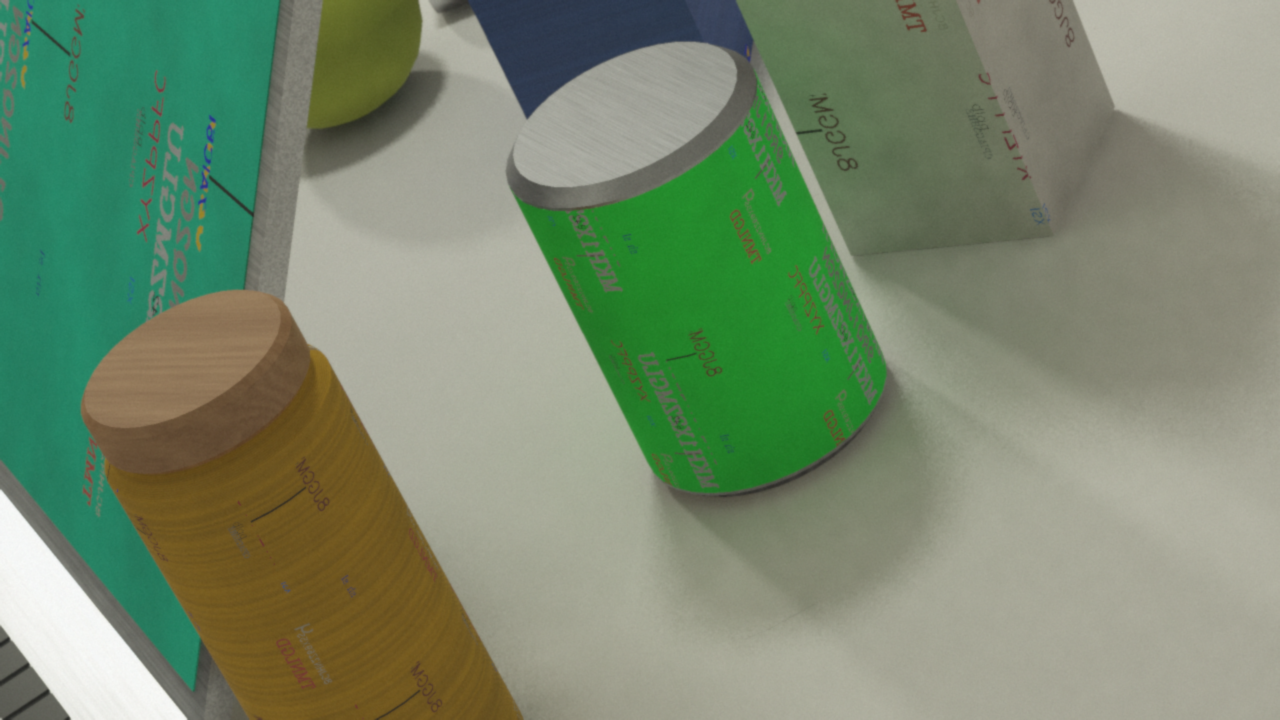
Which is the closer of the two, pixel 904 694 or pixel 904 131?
pixel 904 694

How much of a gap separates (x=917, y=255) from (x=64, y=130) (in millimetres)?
260

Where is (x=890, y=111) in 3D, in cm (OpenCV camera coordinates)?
(7.2, -7.2, 113.3)

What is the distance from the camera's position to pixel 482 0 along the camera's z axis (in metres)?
1.250

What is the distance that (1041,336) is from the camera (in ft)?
3.619

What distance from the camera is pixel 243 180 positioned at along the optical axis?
105.4 cm

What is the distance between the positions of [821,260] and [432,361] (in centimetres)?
18.8

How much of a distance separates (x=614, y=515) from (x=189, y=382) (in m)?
0.191

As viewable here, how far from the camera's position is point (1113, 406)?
1.063 m

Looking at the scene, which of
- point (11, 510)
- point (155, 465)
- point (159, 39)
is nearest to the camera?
point (155, 465)

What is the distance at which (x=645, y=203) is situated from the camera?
103.9 centimetres

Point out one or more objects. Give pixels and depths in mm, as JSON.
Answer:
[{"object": "jar", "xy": [282, 521], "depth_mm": 963}]

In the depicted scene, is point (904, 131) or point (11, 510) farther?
point (11, 510)

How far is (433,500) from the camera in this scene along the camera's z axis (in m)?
1.160

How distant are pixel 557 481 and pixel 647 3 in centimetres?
18.3

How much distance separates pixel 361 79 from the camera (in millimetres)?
1346

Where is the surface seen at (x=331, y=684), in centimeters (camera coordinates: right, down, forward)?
(-7.8, 8.2, 98.8)

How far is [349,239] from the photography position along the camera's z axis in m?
1.310
